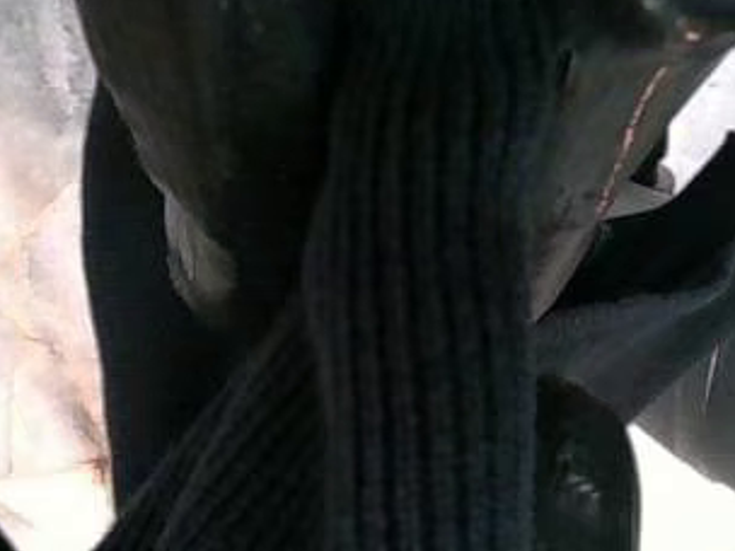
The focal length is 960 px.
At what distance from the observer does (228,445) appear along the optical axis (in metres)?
0.06

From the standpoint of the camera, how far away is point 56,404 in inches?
36.38

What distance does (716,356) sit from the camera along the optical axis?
0.27m

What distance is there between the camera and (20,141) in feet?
2.68

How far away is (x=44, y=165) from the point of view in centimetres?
82.7

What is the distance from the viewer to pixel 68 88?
0.80 metres

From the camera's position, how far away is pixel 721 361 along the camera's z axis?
10.59 inches

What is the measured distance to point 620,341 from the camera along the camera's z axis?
0.16m

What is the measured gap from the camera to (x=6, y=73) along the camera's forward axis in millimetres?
792
